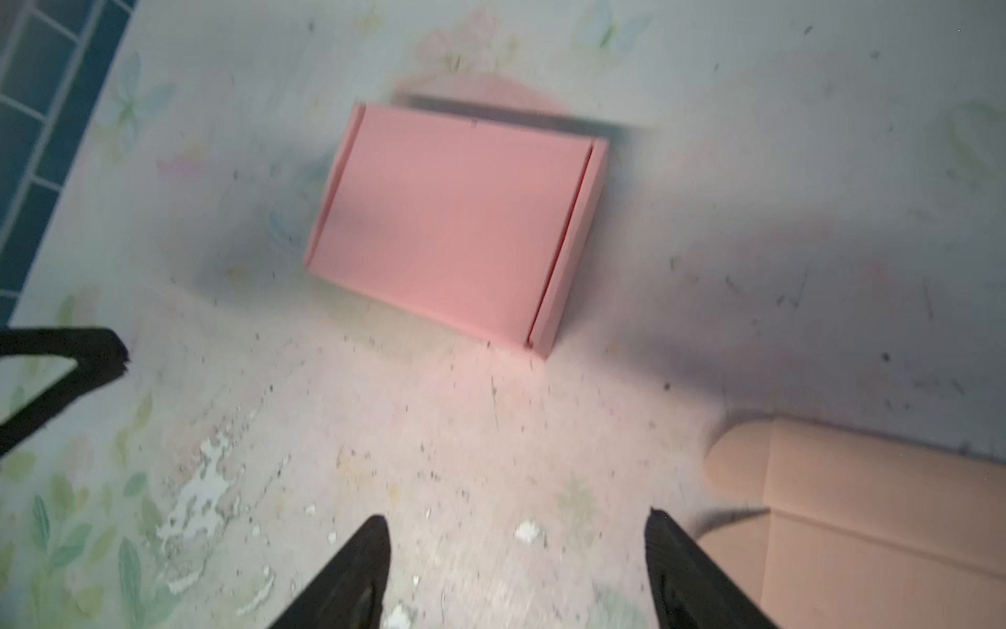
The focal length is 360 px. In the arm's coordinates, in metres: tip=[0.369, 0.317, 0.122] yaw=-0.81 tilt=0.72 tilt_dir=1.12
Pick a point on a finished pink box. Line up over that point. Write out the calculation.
Finished pink box: at (459, 204)
Going straight down, the gripper lands at: (564, 466)
Offset right in the picture ≈ -0.047 m
Offset up in the picture ≈ 0.130 m
Picture right, in the arm's axes = (cos(yaw), sin(yaw)) = (cos(-0.81), sin(-0.81)) = (0.689, -0.724)
Picture up, in the arm's axes = (-sin(yaw), cos(yaw)) = (0.724, 0.689)
Move = offset right × picture right + offset up × picture up = -0.047 × (0.689, -0.724) + 0.130 × (0.724, 0.689) = (0.062, 0.124) m
Goal = tip + move = (0.369, 0.317) + (0.062, 0.124) = (0.431, 0.441) m
Distance to move = √(0.062² + 0.124²) = 0.139 m
Lined up before moving (within 0.02 m)? 0.139 ≥ 0.02, so no
